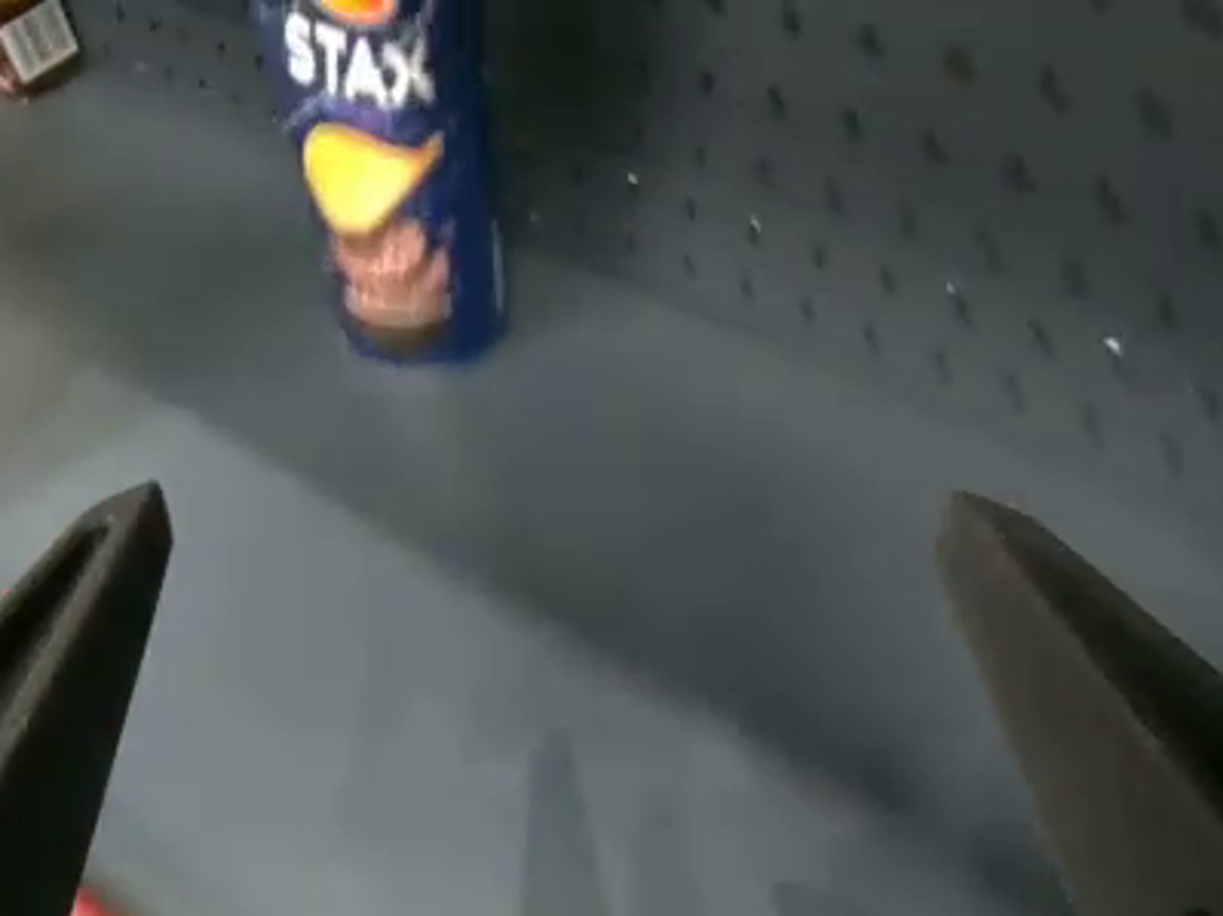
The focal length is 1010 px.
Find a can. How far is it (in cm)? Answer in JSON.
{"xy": [375, 59], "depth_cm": 28.1}
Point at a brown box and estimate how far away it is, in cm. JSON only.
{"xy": [19, 59], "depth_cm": 50.1}
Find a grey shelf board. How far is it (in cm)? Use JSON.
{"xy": [565, 810], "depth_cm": 28.2}
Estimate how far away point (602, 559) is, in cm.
33.0
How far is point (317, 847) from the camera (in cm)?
28.4
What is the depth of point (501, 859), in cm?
27.6
